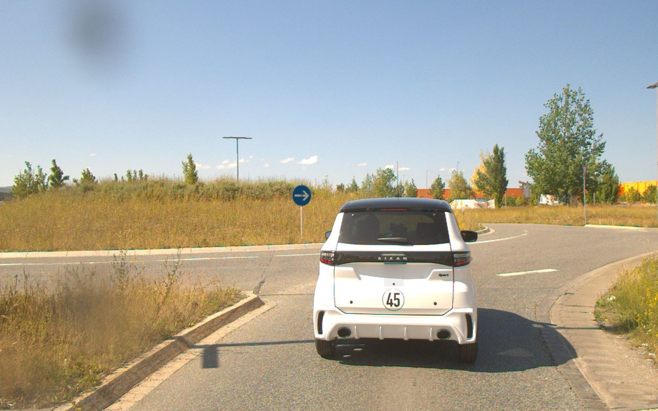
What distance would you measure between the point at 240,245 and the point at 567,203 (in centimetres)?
4404

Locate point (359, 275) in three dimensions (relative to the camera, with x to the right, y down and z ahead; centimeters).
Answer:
(27, 59, 549)

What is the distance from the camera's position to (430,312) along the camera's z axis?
535 centimetres

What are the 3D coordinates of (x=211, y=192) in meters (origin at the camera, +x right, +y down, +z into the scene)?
(-4.44, -0.48, 23.35)

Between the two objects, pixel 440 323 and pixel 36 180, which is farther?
pixel 36 180

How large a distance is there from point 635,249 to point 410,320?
39.7 ft

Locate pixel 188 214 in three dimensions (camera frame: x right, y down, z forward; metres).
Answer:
(-4.46, 0.27, 19.64)

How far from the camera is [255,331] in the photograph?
6.95 metres

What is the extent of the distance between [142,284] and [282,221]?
12520 mm

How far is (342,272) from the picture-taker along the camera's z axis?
18.0ft

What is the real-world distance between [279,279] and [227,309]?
126 inches

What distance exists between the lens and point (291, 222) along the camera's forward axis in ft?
64.0

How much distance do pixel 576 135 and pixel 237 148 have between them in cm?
2986

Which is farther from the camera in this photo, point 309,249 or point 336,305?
point 309,249

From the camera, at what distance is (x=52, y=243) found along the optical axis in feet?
52.4

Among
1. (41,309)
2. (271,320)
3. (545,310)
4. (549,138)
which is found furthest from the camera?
(549,138)

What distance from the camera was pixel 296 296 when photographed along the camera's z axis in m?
9.08

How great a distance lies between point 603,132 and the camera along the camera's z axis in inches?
2159

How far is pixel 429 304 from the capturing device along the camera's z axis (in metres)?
5.37

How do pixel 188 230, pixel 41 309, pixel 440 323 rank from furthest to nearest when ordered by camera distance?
pixel 188 230
pixel 41 309
pixel 440 323

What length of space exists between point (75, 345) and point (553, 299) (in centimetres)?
625

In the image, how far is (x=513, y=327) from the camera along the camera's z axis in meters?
7.12

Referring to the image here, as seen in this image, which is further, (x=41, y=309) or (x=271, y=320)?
(x=271, y=320)
